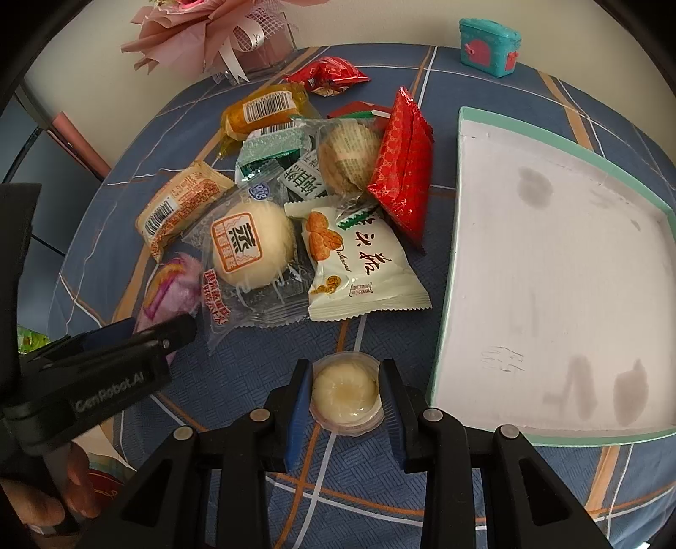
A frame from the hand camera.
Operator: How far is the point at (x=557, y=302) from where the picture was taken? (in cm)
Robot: about 12.4 cm
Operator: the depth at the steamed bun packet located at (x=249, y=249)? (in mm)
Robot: about 133 mm
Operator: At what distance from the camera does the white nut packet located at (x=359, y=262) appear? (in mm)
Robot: about 130 mm
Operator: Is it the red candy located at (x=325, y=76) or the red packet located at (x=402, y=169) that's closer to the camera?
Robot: the red packet
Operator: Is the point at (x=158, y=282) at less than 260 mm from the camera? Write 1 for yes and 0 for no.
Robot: 1
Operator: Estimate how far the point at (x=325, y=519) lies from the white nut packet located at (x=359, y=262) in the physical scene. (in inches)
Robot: about 5.9 in
